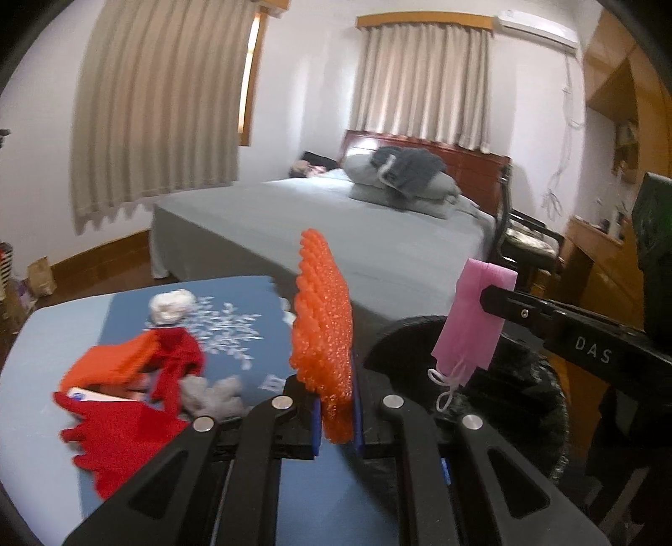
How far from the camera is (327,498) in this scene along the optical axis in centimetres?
16.8

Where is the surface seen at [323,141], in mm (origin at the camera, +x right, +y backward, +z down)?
(-147, -2759, -1748)

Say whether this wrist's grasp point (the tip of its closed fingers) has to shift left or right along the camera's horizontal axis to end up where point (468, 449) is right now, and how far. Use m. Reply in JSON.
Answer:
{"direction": "right", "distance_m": 0.036}

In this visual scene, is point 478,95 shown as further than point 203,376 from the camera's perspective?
Yes

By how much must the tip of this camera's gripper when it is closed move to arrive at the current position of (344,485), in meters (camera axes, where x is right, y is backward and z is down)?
(0.008, -0.051, 0.144)

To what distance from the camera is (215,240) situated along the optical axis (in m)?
0.907

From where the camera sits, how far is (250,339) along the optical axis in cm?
34.2

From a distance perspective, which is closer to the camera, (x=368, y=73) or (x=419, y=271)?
(x=419, y=271)

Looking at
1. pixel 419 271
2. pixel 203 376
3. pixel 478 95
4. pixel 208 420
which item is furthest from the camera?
pixel 478 95

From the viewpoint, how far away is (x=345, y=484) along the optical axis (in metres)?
0.183

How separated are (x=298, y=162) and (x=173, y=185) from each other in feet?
4.934

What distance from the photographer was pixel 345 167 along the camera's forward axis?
1639 mm

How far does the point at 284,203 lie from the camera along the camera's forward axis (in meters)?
1.266

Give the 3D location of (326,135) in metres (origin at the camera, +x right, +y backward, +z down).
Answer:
(-0.116, -2.718, -1.811)

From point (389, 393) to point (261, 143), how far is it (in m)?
2.803

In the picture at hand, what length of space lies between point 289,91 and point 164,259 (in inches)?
88.89

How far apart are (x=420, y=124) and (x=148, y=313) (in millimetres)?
2599

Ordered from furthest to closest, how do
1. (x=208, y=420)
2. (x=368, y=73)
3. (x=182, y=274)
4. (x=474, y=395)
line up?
(x=368, y=73) > (x=182, y=274) > (x=474, y=395) > (x=208, y=420)

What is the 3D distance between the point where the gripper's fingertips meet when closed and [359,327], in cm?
48.4

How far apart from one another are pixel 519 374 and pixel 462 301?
27.7 centimetres

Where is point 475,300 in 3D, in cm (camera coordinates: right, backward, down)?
(9.8, -16.2, 0.9)

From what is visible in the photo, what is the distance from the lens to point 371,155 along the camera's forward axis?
57.22 inches

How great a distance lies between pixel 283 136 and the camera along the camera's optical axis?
2496 mm

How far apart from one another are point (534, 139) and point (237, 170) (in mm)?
2789

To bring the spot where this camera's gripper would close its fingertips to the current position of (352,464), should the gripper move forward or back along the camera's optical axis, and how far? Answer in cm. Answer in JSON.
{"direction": "forward", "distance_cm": 6.9}

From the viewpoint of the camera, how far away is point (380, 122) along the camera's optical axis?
7.356 feet

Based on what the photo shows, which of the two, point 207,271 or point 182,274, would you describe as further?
point 182,274
